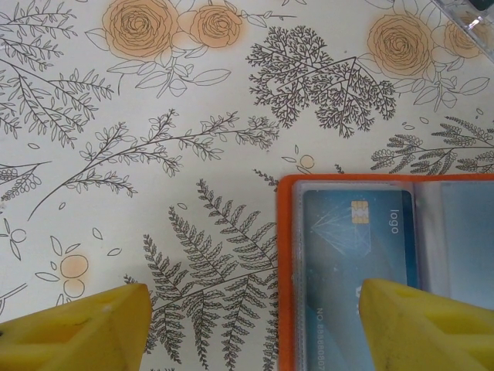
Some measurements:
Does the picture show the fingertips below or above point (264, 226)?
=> below
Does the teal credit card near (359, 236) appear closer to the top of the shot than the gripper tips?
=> yes
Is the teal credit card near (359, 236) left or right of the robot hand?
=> right
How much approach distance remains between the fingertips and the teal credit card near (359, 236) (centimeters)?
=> 5.0 cm
